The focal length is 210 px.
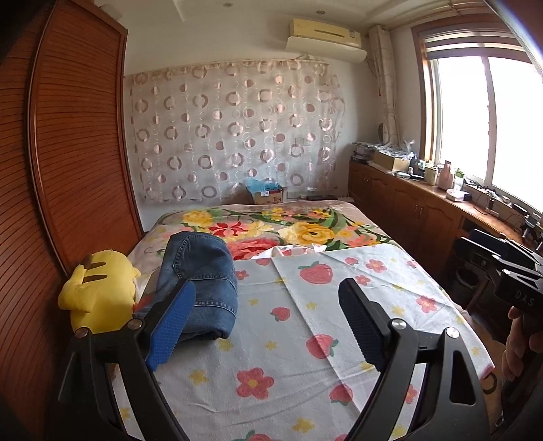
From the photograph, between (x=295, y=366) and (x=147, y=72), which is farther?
(x=147, y=72)

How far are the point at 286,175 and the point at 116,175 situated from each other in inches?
63.83

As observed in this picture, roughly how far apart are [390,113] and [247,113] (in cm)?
144.7

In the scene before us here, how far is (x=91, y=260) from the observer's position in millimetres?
530

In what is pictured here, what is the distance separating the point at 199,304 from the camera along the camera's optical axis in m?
0.287

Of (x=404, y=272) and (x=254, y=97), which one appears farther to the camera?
(x=254, y=97)

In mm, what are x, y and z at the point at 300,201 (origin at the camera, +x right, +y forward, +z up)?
(260, 1608, 201)

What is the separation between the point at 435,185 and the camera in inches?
50.70

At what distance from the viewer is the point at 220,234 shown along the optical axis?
118.1 cm

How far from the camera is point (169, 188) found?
78.86 inches

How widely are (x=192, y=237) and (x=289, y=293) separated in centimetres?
23.2

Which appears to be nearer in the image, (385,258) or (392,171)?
(385,258)

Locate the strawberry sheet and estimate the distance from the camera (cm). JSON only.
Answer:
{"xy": [292, 339], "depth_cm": 28.8}

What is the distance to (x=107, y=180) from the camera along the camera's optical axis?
0.821 meters

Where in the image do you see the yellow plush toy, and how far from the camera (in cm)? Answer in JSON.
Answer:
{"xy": [98, 292], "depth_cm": 43.2}

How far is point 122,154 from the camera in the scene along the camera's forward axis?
952 mm

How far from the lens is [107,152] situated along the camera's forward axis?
2.637ft

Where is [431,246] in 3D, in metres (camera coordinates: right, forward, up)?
(1.188, 1.160, -0.133)

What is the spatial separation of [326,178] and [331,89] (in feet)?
3.294
